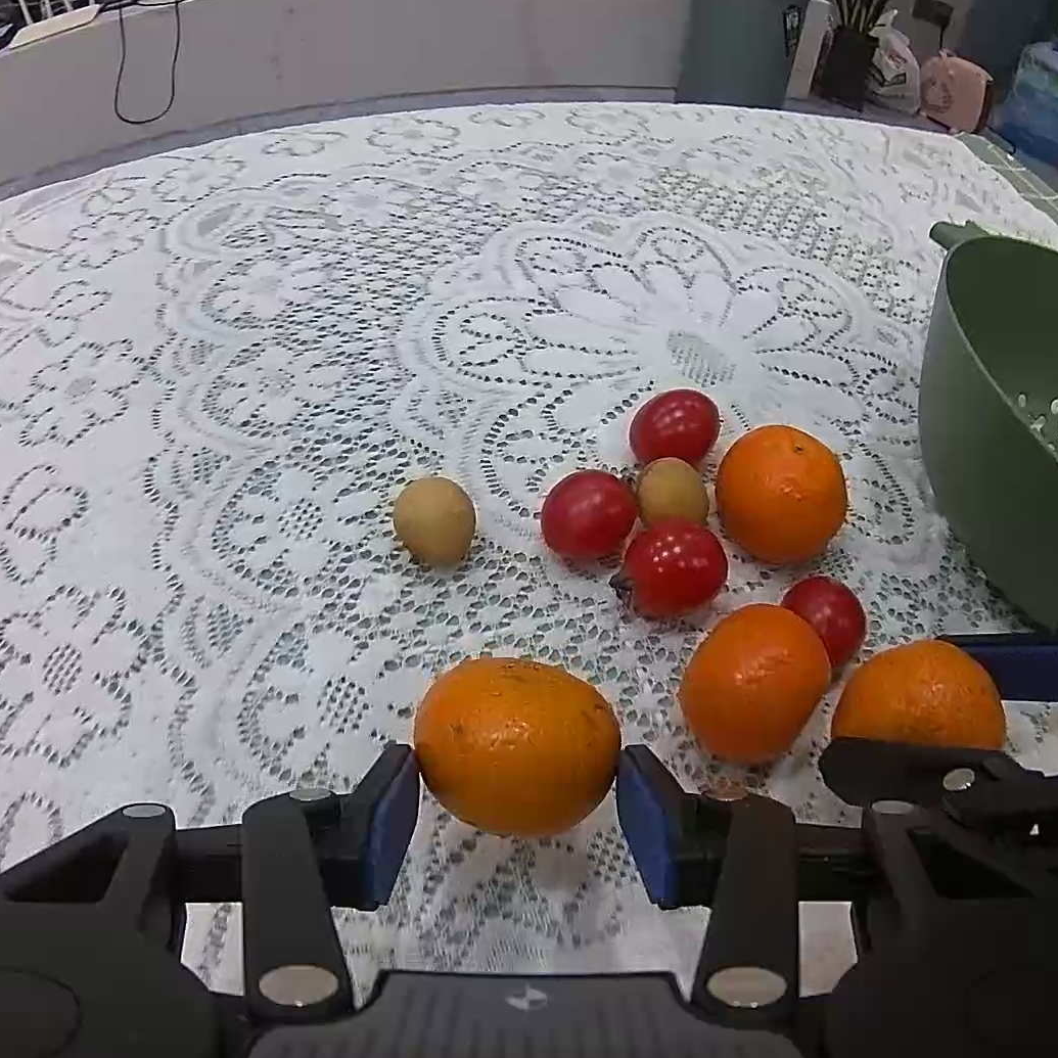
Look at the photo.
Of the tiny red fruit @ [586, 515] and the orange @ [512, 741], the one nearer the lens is the orange.
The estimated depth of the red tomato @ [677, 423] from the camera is 258 mm.
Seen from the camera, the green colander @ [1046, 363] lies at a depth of 304 mm.
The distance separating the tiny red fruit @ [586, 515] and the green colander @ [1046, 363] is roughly 266 mm.
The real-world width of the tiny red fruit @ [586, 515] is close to 28 mm.
